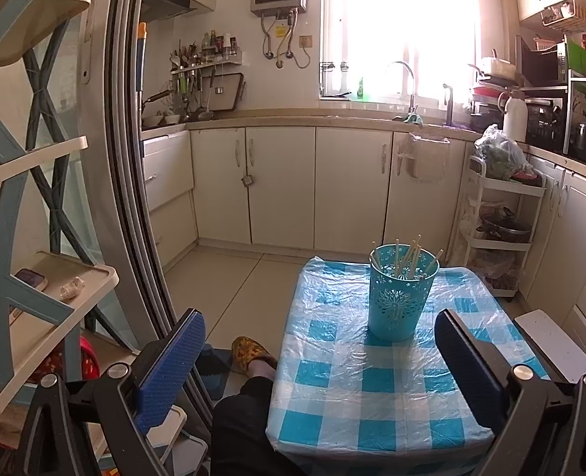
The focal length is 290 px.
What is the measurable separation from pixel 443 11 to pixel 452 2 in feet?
0.400

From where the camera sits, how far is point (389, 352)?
488 millimetres

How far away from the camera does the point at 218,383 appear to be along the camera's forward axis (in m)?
0.793

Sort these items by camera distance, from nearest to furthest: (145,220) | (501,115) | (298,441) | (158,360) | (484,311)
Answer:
(158,360), (298,441), (145,220), (484,311), (501,115)

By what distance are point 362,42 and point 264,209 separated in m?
1.299

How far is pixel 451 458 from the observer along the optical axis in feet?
0.949

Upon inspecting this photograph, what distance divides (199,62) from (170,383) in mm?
2091

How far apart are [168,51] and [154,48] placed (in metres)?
0.117

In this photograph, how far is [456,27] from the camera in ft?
4.274

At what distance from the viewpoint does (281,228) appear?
1.582 m

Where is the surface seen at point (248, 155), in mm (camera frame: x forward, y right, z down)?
(1432, -237, -427)

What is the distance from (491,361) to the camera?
0.222 ft

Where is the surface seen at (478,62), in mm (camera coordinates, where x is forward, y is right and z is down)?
(1340, 1222, -1187)

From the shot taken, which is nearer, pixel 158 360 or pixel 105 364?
pixel 158 360

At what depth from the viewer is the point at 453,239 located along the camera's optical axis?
1.312 m

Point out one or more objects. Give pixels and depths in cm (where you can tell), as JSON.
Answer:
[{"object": "white rolling cart", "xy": [496, 244], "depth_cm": 104.7}, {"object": "white step stool", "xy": [557, 347]}, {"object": "blue-and-cream shelf rack", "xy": [10, 301]}, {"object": "blue-and-white checked cover", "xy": [385, 384], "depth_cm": 41.9}, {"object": "teal perforated utensil cup", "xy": [402, 296], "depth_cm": 45.2}]

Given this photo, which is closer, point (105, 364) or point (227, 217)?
point (105, 364)

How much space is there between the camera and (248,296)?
134.8 cm
